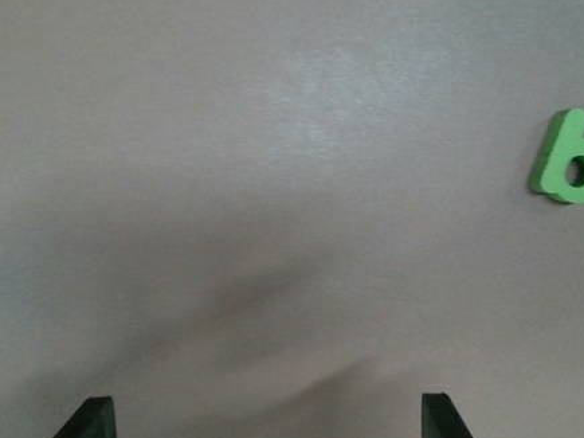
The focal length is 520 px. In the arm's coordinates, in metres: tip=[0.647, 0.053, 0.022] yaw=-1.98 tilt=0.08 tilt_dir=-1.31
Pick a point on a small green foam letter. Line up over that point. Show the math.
Small green foam letter: at (567, 147)
Where the gripper would land: (268, 369)
Offset right in the picture: about 0.110 m
Offset up in the picture: about 0.080 m
Picture right, in the arm's axes = (cos(yaw), sin(yaw)) = (cos(-1.98), sin(-1.98)) = (-0.398, -0.917)
Picture up, in the arm's axes = (-sin(yaw), cos(yaw)) = (0.917, -0.398)
Move = offset right * picture right + offset up * picture up = 0.110 * (-0.398, -0.917) + 0.080 * (0.917, -0.398) = (0.030, -0.133) m
Target = tip + move = (0.647, 0.053) + (0.030, -0.133) = (0.677, -0.080) m
Distance to move = sqrt(0.030^2 + (-0.133)^2) = 0.136 m
Lined up to begin with (within 0.02 m)? 0.136 >= 0.02, so no
